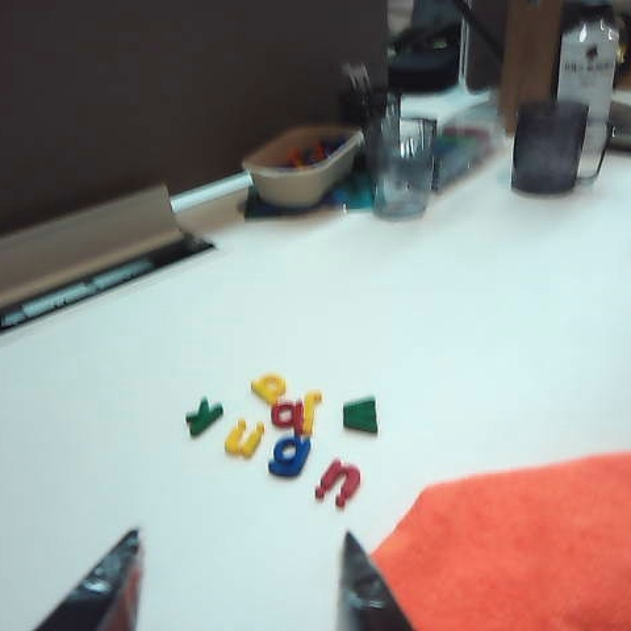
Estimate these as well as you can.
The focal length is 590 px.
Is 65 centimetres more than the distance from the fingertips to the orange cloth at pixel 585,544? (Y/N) Y
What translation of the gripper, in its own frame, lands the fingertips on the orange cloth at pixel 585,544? 15.0 centimetres right / 16.2 centimetres down / 14.1 centimetres forward
